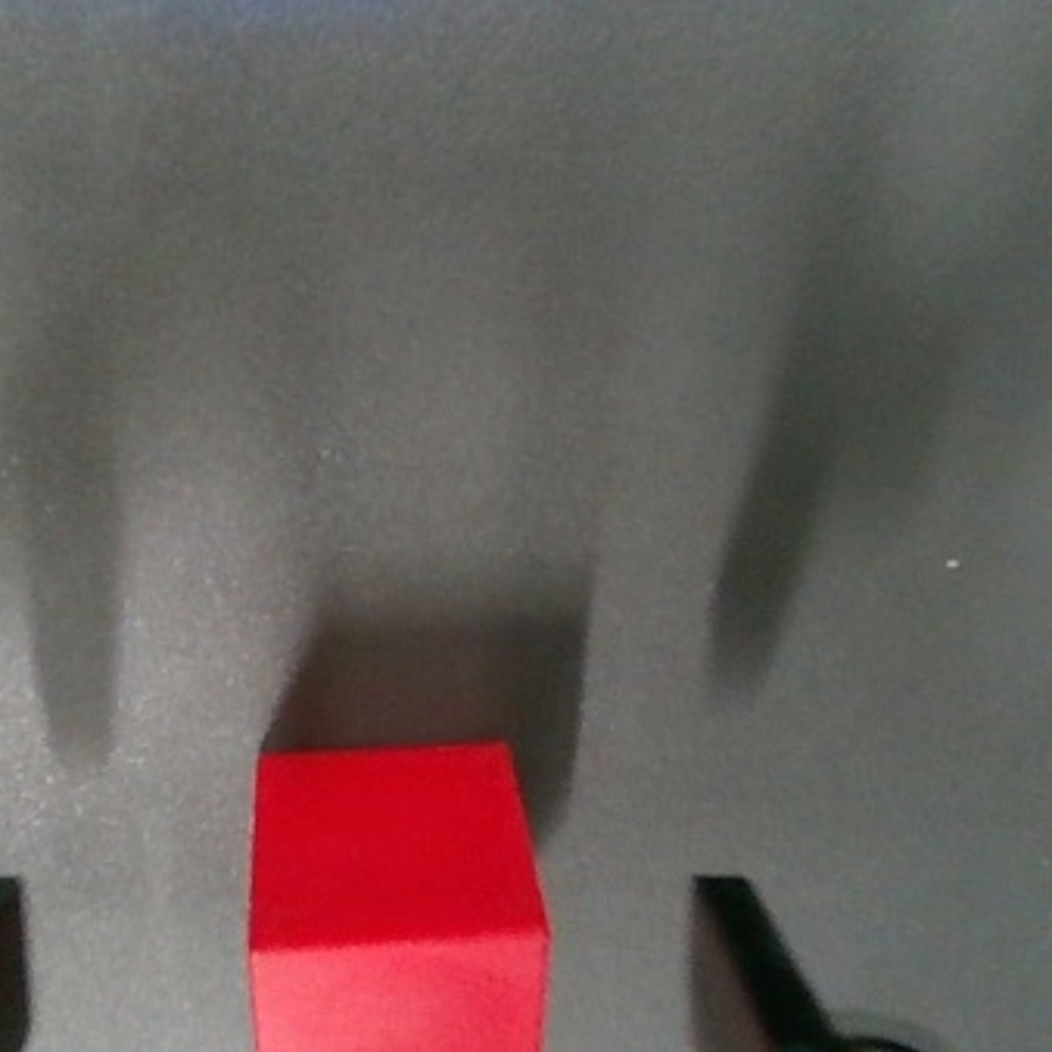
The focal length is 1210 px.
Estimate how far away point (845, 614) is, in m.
0.161
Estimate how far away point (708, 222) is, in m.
0.137
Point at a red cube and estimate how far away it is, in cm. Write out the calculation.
Position in the image: (399, 925)
Endpoints: (249, 948), (545, 934)
Apparent size = √((545 − 249)² + (948 − 934)²) = 296 px
True size ≈ 3.3 cm
Depth = focal length × true size / apparent size = 1210 × 3.3 / 296 = 13.5 cm
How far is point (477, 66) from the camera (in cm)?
12.8
